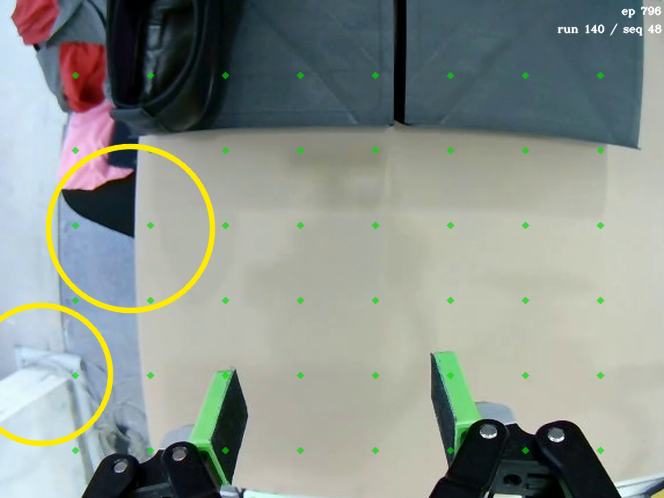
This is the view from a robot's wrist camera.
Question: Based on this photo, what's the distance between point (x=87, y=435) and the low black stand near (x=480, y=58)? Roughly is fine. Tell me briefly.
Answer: Around 183 cm, point to point.

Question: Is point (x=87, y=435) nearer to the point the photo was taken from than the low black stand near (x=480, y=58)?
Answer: no

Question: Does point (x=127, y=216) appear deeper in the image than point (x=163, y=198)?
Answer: yes

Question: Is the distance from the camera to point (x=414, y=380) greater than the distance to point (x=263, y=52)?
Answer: yes

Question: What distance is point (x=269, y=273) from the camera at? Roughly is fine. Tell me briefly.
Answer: Somewhere near 39 cm.

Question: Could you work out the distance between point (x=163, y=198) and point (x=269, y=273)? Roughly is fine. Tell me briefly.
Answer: Straight line: 13 cm.

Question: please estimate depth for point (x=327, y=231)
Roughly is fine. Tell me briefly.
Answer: 38 cm, roughly.

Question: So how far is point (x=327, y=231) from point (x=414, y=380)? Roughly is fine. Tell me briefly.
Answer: 17 cm or so.

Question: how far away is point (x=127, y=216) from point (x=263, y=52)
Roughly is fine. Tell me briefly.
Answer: roughly 70 cm

